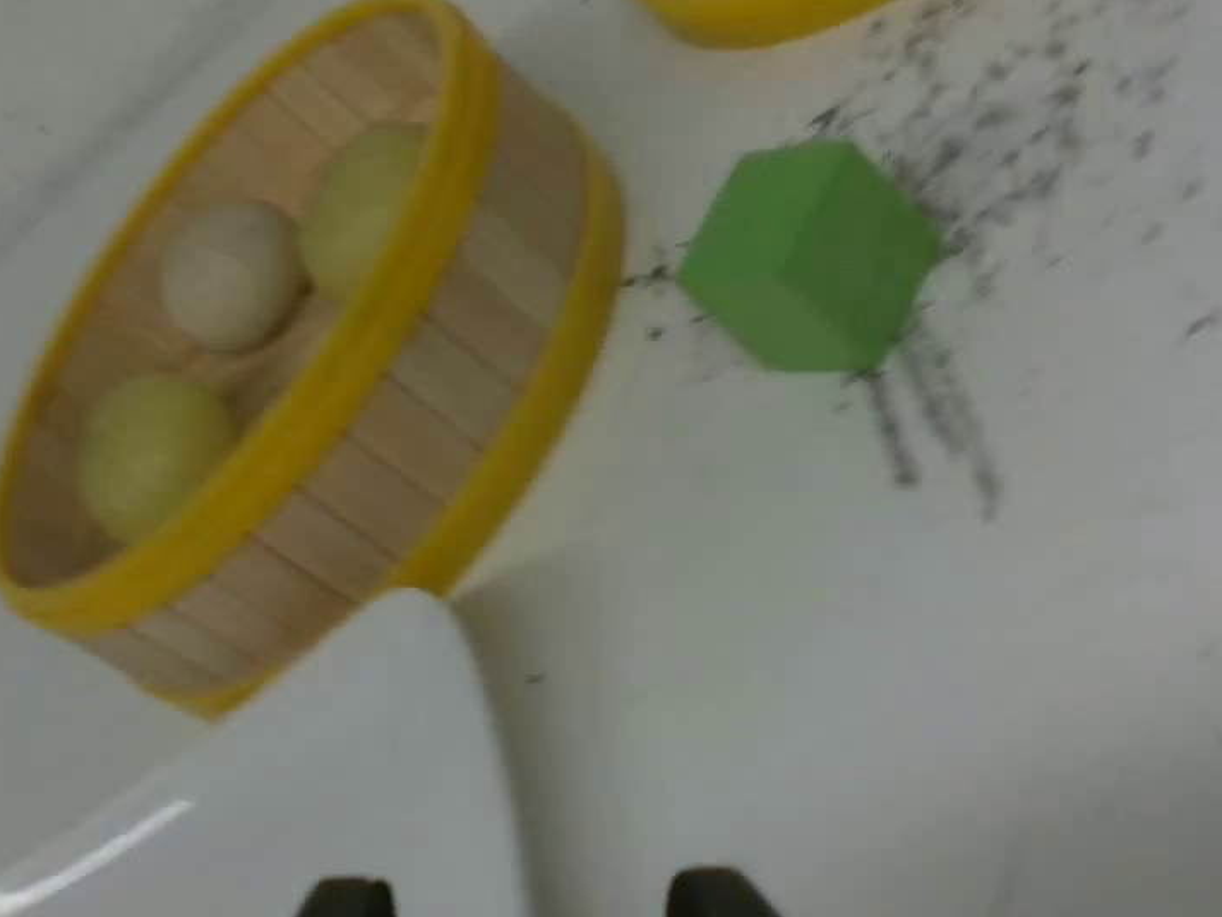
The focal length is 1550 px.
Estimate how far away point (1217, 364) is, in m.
0.264
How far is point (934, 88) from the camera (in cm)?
36.6
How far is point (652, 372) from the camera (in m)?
0.388
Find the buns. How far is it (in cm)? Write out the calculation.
Position in the image: (228, 275)
Edges: (213, 210), (251, 349)
Span in pixels = sqrt((251 - 213)**2 + (349 - 210)**2) = 144 px
True span ~ 4.5 cm
Distance = focal length * true span / span in pixels = 1550 * 4.5 / 144 = 48.4 cm
